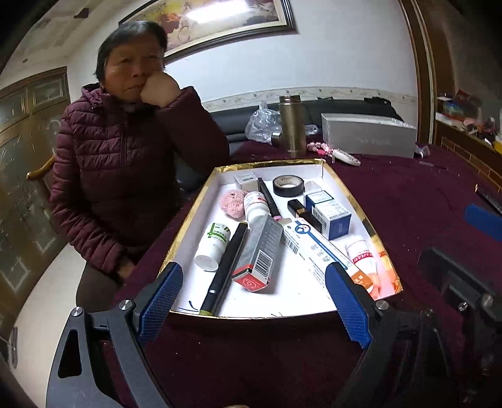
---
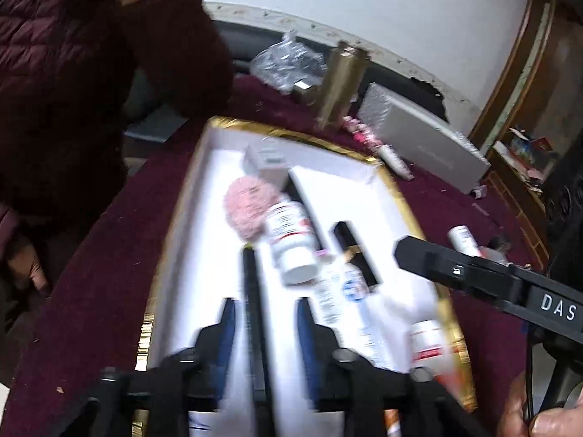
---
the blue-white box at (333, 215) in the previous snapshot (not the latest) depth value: 22 centimetres.
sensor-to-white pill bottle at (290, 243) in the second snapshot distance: 19 centimetres.
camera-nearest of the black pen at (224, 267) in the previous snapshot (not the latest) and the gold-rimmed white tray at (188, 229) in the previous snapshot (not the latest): The black pen.
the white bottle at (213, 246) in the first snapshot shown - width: 3 centimetres.
